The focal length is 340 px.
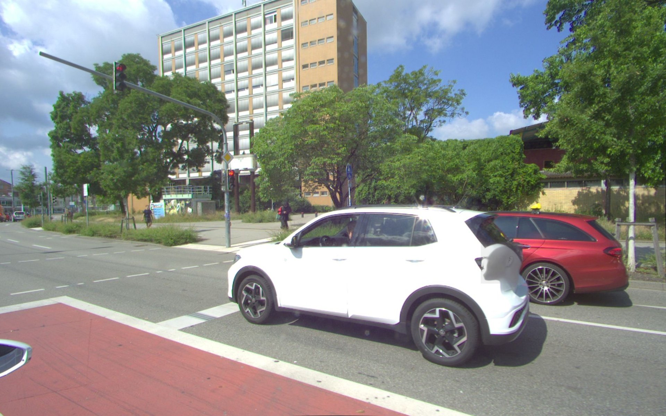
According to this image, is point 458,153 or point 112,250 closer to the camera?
point 112,250

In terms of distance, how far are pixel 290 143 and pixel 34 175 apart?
40.6 meters

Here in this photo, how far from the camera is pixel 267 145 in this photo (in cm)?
1722

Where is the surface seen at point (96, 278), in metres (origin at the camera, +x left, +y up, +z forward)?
(5.54, -1.45, 7.98)

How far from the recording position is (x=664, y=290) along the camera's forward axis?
6.43 meters

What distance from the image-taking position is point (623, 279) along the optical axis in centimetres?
507

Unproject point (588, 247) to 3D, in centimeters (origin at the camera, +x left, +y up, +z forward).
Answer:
(-397, -49, 531)

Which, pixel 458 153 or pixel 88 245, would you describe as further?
pixel 458 153

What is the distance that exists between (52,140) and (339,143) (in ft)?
143

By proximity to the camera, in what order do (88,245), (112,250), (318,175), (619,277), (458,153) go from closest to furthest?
(619,277) → (112,250) → (88,245) → (318,175) → (458,153)

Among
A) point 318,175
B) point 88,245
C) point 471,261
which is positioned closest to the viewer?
point 471,261

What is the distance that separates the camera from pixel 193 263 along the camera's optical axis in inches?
403

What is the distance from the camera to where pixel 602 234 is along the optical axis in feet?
17.4

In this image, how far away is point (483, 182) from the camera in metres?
21.0

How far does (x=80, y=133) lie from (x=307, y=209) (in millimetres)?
28349

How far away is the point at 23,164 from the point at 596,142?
5290 centimetres

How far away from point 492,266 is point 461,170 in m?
20.0

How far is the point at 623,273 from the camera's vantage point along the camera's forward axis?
16.6 feet

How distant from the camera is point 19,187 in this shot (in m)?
38.7

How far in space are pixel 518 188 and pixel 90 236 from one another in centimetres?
2871

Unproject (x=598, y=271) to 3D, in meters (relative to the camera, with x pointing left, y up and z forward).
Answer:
(-4.01, -0.83, 5.16)

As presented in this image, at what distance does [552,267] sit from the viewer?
5.42m

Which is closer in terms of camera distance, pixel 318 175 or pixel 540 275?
pixel 540 275
